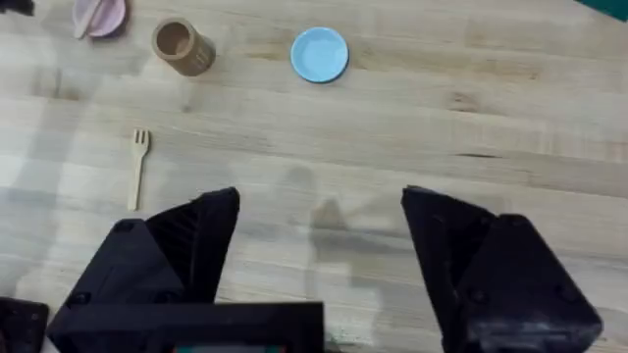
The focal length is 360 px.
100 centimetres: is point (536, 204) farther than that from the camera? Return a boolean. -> false
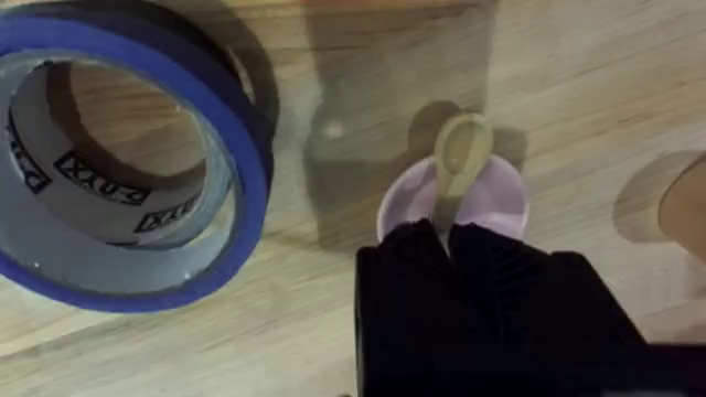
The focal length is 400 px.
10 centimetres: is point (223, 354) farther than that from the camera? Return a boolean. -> true
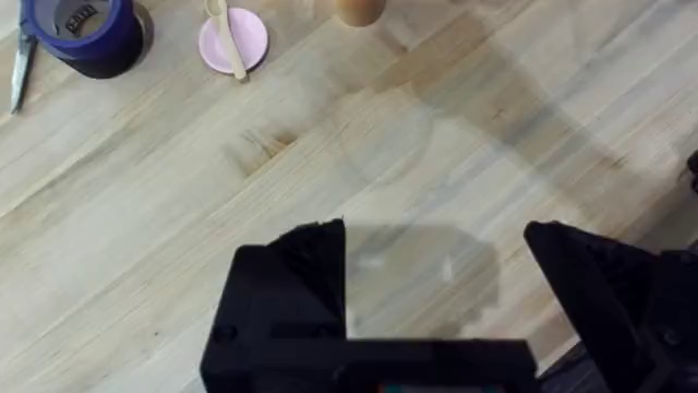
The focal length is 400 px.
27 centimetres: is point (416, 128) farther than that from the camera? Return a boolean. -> true
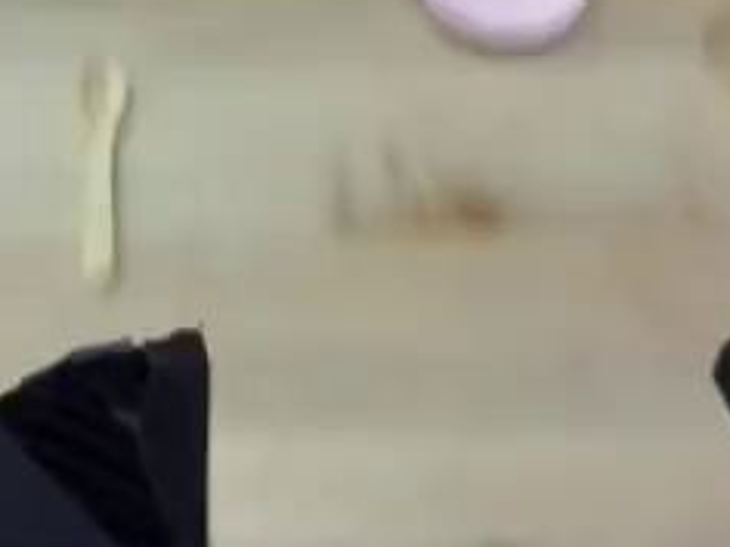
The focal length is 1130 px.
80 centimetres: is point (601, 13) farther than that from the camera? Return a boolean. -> false
